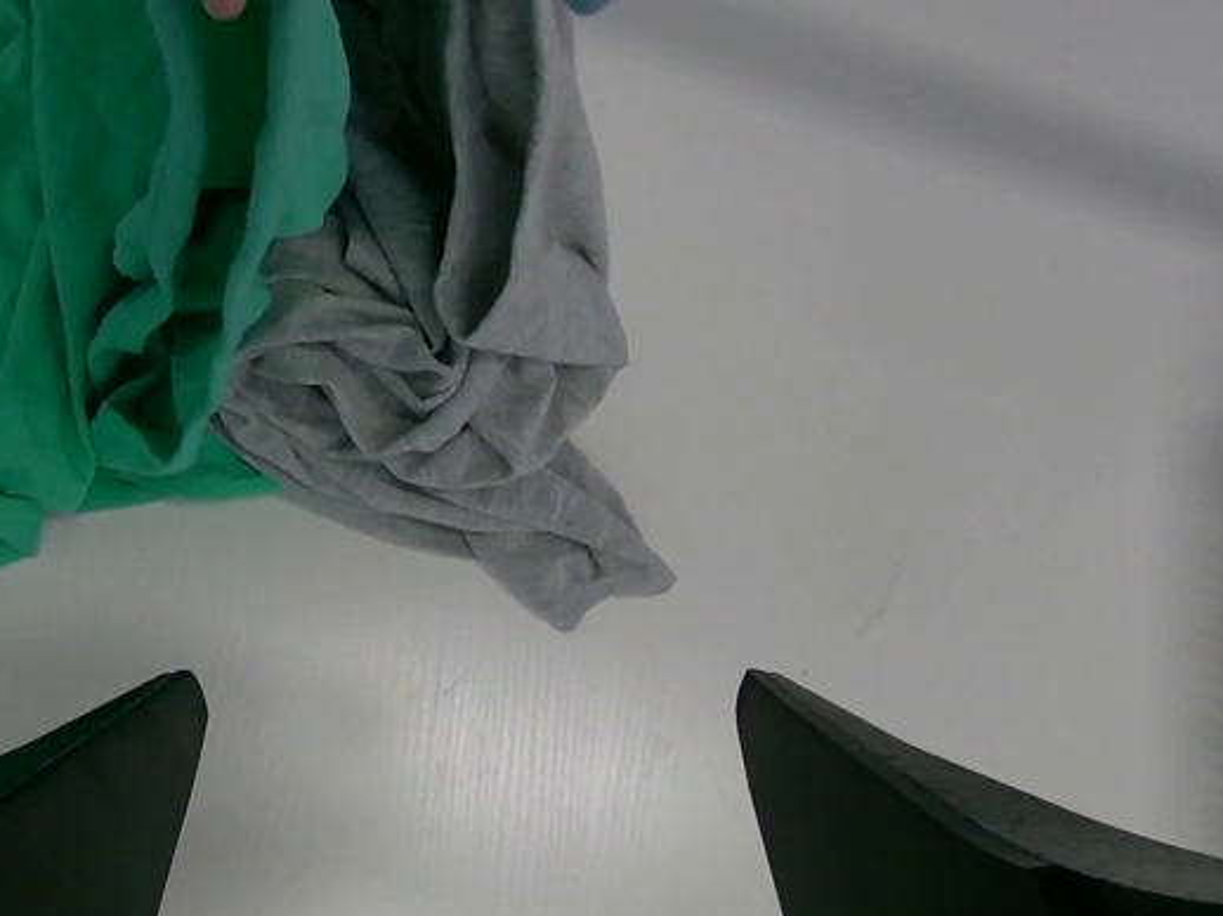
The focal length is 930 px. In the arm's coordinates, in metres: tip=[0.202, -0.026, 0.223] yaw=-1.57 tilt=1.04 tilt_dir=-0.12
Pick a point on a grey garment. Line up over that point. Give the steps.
Grey garment: pixel (428, 360)
Spot straight below the gripper: (363, 704)
Gap right in the image ≈ 0.012 m
Gap up in the image ≈ 0.110 m
Image right, in the arm's axes = (cos(yaw), sin(yaw)) = (cos(-1.57), sin(-1.57)) = (0.001, -1.000)
Image up, in the arm's axes = (-sin(yaw), cos(yaw)) = (1.000, 0.001)
Move = gap right × image right + gap up × image up = 0.012 × (0.001, -1.000) + 0.110 × (1.000, 0.001) = (0.110, -0.012) m
New position = tip + move = (0.202, -0.026) + (0.110, -0.012) = (0.312, -0.038) m
Length of the move = √(0.110² + (-0.012)²) = 0.111 m
Lined up before the move (within 0.02 m)? 0.111 ≥ 0.02, so no
